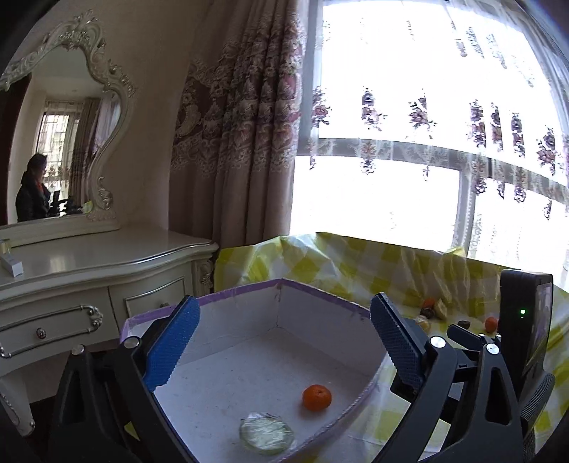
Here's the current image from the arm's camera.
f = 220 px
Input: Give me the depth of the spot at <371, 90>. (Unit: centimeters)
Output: Approx. 63.1 cm
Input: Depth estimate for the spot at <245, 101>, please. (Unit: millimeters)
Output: Approx. 588 mm
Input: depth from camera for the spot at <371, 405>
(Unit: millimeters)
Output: Approx. 241 mm
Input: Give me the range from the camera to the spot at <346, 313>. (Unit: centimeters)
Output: Approx. 34.5 cm
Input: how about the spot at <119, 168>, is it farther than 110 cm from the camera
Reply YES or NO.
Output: NO
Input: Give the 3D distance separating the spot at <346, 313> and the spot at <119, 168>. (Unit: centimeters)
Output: Approx. 95.0 cm
